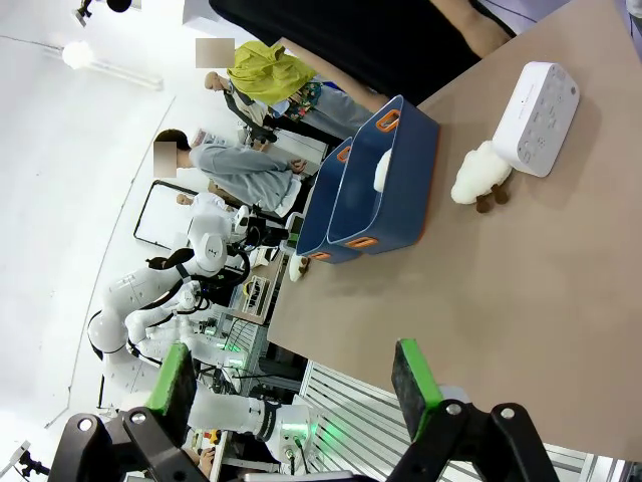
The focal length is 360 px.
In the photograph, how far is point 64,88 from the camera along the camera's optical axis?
4.014 m

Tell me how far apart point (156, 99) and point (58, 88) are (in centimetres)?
160.9

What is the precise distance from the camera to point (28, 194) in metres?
3.747

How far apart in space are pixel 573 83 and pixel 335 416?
93.0 centimetres

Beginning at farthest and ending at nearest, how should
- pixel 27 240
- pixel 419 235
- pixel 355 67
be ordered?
pixel 27 240 > pixel 355 67 > pixel 419 235

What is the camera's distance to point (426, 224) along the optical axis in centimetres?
58.6

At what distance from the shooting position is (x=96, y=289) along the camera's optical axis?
164.10 inches

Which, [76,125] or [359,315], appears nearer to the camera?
[359,315]

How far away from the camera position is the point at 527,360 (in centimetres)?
32.4

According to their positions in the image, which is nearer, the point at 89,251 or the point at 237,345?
the point at 237,345

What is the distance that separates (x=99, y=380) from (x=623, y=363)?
519.1 centimetres

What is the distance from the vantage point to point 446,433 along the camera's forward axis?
8.8cm

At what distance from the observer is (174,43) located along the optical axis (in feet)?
11.693

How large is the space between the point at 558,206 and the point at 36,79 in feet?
20.221

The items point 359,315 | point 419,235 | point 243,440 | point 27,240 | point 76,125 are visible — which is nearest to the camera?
point 419,235

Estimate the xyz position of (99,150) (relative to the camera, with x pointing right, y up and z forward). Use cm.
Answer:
(-312.1, 137.8, 431.8)

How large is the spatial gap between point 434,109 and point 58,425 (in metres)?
5.393

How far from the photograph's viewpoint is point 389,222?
22.15 inches

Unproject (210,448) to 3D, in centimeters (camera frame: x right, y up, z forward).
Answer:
(-75.2, -134.7, 211.2)

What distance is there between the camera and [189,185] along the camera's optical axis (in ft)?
17.296

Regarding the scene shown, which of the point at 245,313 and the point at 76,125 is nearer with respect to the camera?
the point at 245,313

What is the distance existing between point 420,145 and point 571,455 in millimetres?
548

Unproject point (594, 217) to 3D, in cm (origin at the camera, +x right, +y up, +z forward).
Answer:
(27.9, 3.2, 29.7)
